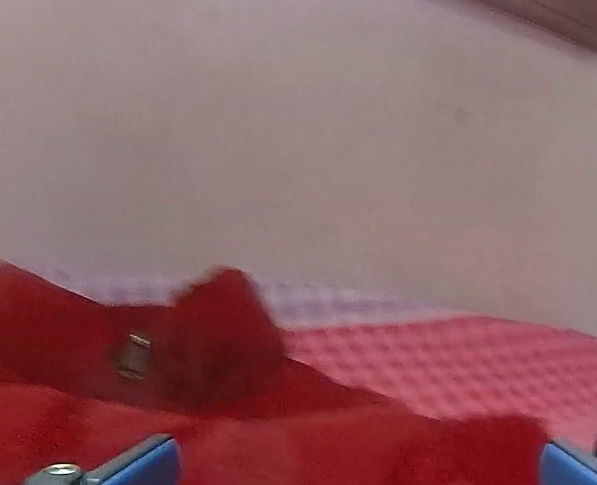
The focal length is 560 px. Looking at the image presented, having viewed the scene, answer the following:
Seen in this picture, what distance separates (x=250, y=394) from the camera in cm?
34.2

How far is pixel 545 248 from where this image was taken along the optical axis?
1.903ft

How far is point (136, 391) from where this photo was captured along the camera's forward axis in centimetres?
31.8

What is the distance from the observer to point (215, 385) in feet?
1.098

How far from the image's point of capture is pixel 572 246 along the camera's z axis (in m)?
0.585

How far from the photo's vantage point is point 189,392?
32.9cm

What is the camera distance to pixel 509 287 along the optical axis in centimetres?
59.1

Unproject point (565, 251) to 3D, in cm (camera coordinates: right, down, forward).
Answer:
(30.2, 0.4, 58.5)

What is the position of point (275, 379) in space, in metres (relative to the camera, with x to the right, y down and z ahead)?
(-0.016, 0.088, 0.354)

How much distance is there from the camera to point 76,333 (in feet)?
1.065

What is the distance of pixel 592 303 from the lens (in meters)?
0.616
